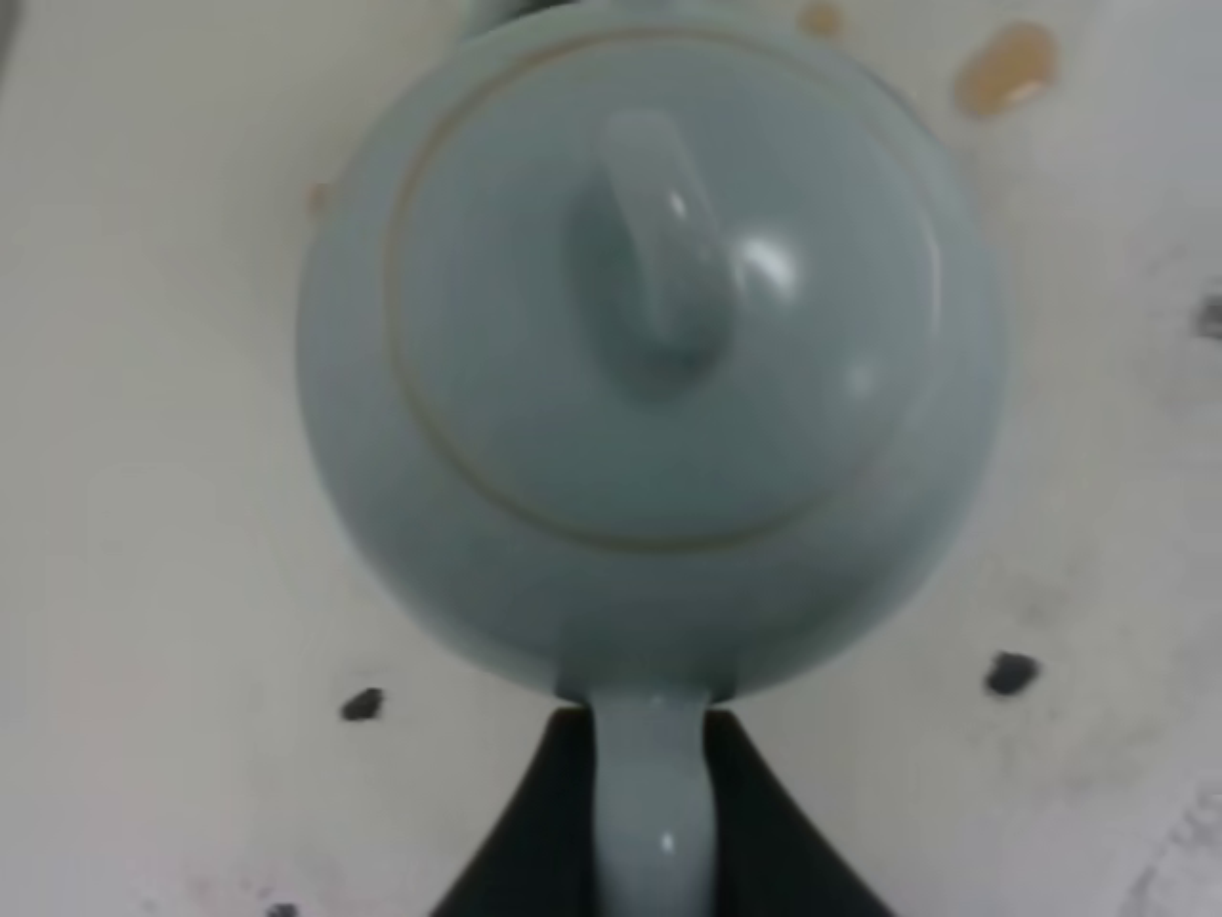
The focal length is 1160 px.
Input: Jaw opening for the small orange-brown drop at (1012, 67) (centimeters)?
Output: About 1.4 centimeters across.
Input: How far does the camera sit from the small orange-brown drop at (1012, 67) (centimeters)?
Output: Close to 23.9 centimeters.
